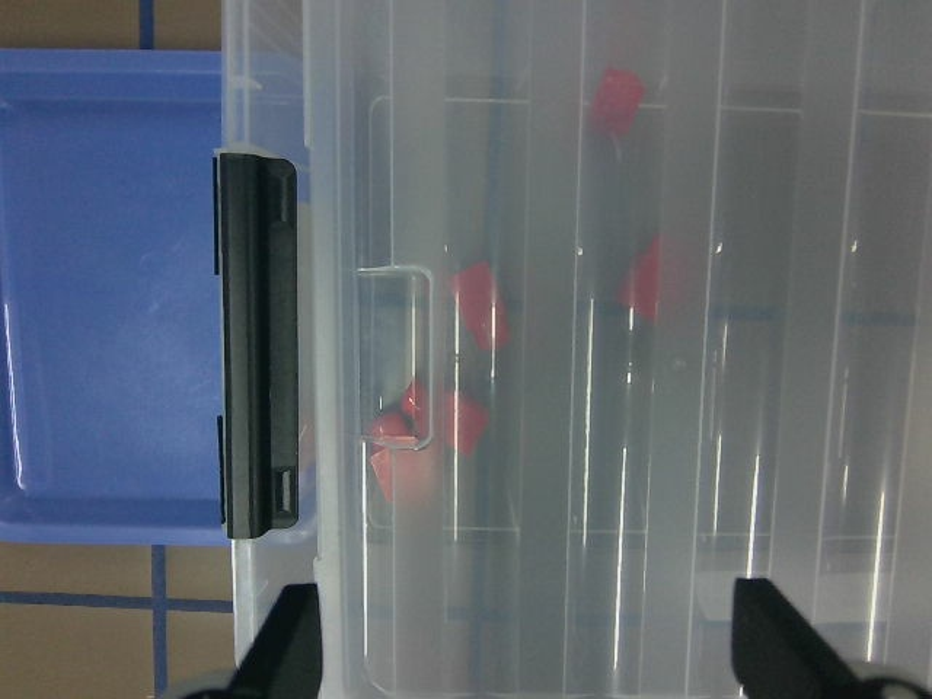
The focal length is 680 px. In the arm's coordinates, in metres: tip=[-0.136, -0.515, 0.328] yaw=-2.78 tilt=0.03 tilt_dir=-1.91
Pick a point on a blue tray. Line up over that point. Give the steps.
Blue tray: at (108, 131)
Spot straight below the gripper: (483, 390)
Offset right in the image: about -0.250 m
Offset up in the image: about 0.185 m
Image right, in the arm's axes = (cos(yaw), sin(yaw)) = (cos(-2.78), sin(-2.78)) = (-0.935, -0.354)
Image up, in the arm's axes = (-sin(yaw), cos(yaw)) = (0.354, -0.935)
Move = offset right * image right + offset up * image up = -0.250 * (-0.935, -0.354) + 0.185 * (0.354, -0.935) = (0.299, -0.084) m
Goal = tip + move = (-0.136, -0.515) + (0.299, -0.084) = (0.163, -0.599) m
Length of the move = sqrt(0.299^2 + (-0.084)^2) = 0.311 m
Lined up before the move (within 0.02 m)? 0.311 >= 0.02, so no
